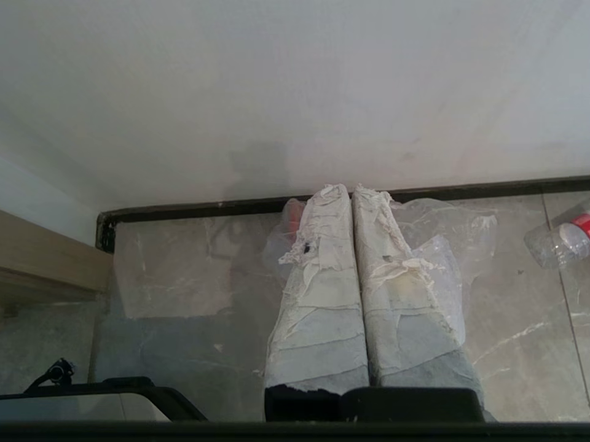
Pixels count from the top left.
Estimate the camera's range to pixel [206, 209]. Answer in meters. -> roughly 0.745 meters
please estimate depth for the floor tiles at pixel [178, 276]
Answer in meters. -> roughly 0.722 meters
